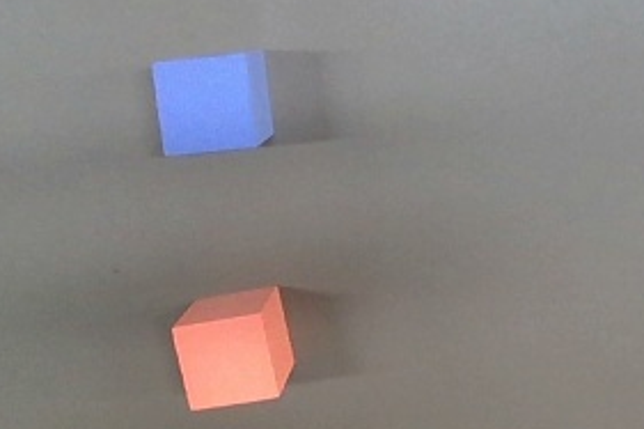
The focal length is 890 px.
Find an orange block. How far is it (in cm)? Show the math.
Position in the image: (234, 354)
Edge pixels: (223, 297), (244, 403)
Apparent span = sqrt((244 - 223)**2 + (403 - 297)**2) = 108 px
Actual span ~ 7.4 cm
Distance from the camera = focal length * actual span / apparent span = 890 * 7.4 / 108 = 61.0 cm
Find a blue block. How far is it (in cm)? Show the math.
Position in the image: (209, 95)
Edge pixels: (207, 56), (219, 149)
Apparent span = sqrt((219 - 207)**2 + (149 - 56)**2) = 94 px
Actual span ~ 6.0 cm
Distance from the camera = focal length * actual span / apparent span = 890 * 6.0 / 94 = 56.8 cm
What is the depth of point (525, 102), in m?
0.616
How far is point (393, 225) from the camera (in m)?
0.636
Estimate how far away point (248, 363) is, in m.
0.593
